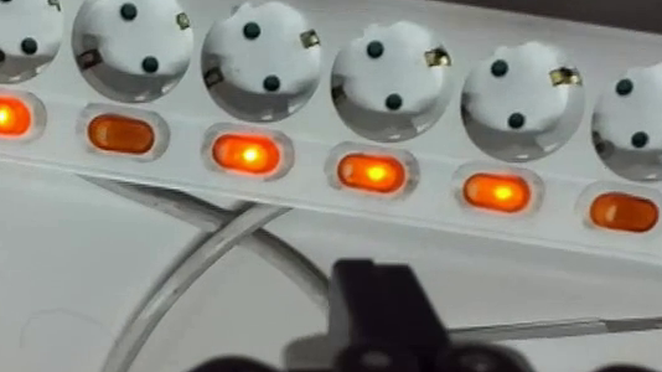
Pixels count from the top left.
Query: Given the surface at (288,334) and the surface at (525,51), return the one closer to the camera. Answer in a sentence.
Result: For the surface at (288,334) versus the surface at (525,51), closer to the camera is the surface at (525,51).
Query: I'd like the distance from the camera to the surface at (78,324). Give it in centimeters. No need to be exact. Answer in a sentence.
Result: From the viewpoint of this photo, the surface at (78,324) is 38cm away.
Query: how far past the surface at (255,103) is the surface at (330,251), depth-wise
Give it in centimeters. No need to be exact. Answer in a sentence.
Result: Relative to the camera, the surface at (330,251) is deeper than the surface at (255,103) by 7cm.
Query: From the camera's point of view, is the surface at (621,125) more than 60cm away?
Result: No.
